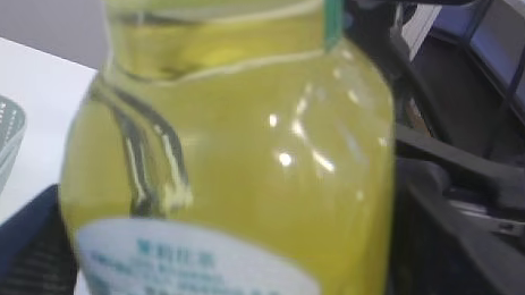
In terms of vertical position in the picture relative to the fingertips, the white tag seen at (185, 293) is further down.
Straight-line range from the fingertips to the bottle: 4 centimetres.
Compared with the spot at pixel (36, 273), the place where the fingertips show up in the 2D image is higher.
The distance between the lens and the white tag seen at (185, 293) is 9 centimetres.
